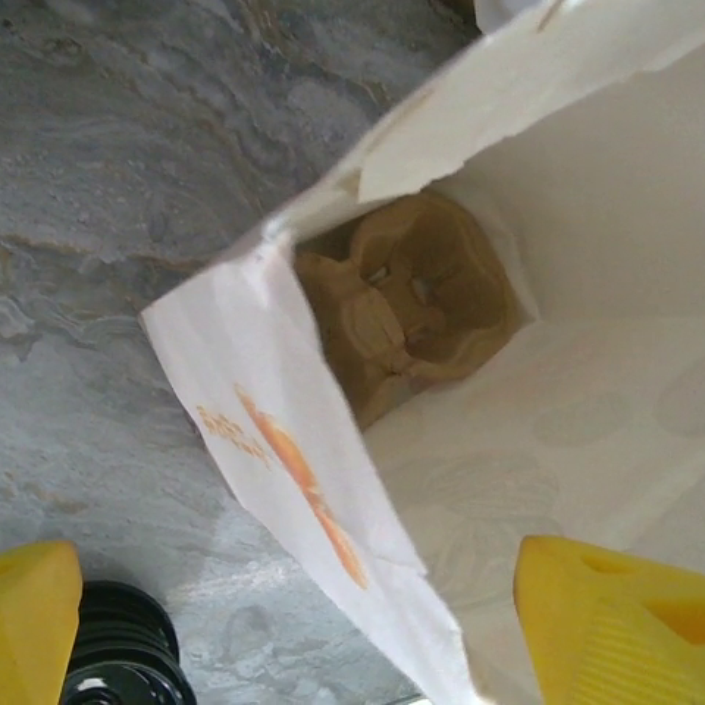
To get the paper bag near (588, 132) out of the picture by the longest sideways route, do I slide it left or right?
left

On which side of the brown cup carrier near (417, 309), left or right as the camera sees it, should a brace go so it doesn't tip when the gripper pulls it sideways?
left

